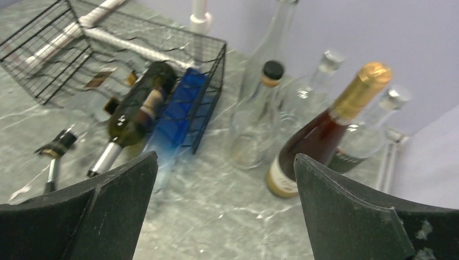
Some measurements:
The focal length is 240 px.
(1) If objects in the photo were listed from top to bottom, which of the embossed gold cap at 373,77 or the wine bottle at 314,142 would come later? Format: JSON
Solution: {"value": "the wine bottle"}
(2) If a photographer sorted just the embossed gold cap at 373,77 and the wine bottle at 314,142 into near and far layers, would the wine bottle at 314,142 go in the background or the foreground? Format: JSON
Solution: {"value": "the background"}
